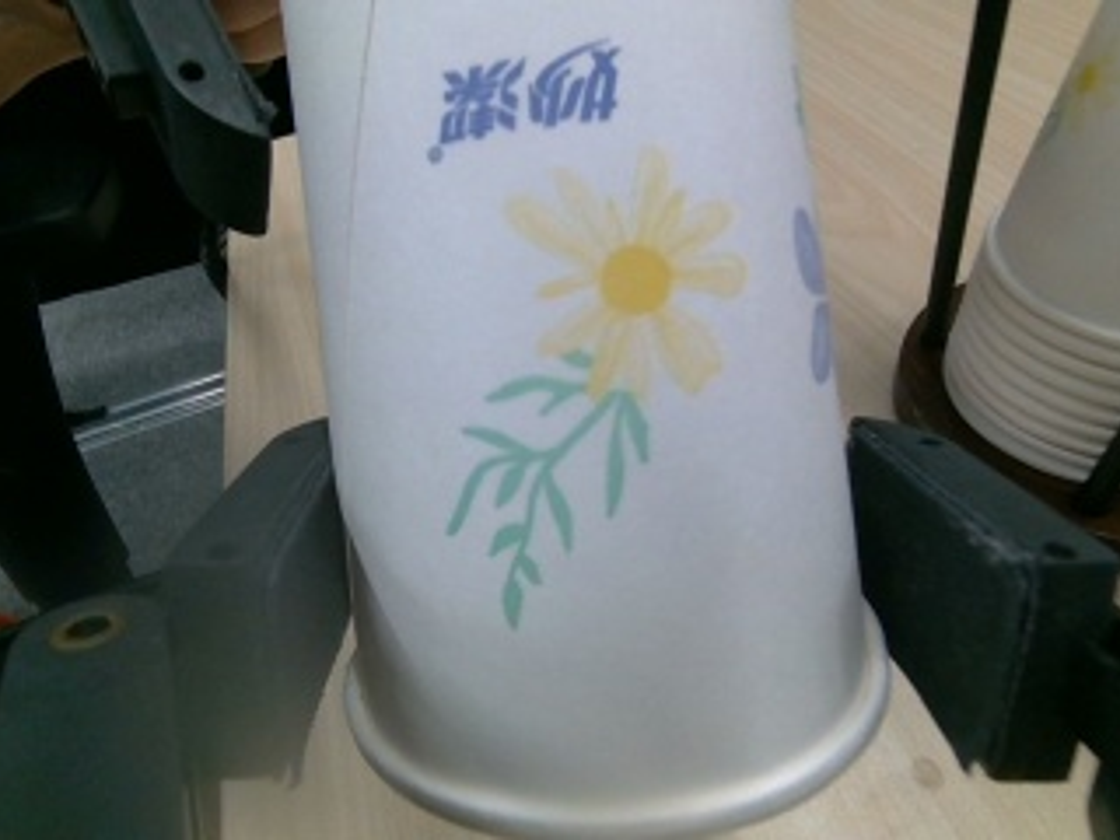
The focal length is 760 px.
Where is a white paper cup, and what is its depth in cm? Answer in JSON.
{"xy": [617, 684], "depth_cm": 5.7}
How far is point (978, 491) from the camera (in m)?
0.070
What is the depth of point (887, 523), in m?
0.077
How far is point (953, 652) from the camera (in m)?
0.066
